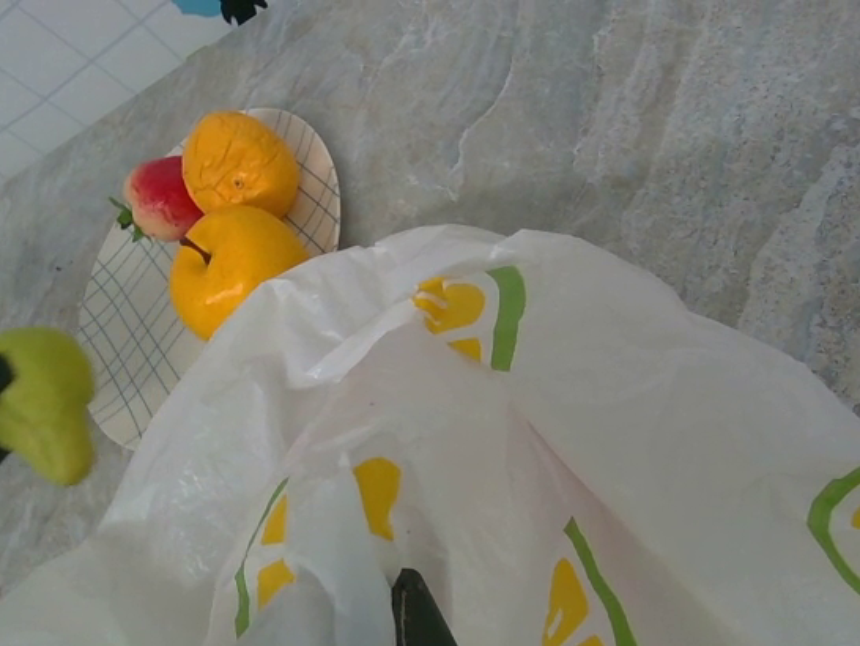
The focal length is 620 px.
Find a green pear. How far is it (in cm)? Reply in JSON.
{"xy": [37, 418], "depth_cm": 31.3}
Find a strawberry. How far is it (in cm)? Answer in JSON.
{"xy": [159, 213], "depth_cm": 41.2}
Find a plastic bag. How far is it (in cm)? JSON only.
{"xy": [626, 492], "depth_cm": 18.9}
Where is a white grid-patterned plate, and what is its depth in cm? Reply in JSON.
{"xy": [131, 334], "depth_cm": 45.8}
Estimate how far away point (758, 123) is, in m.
0.259
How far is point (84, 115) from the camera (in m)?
0.627
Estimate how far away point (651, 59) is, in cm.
29.4
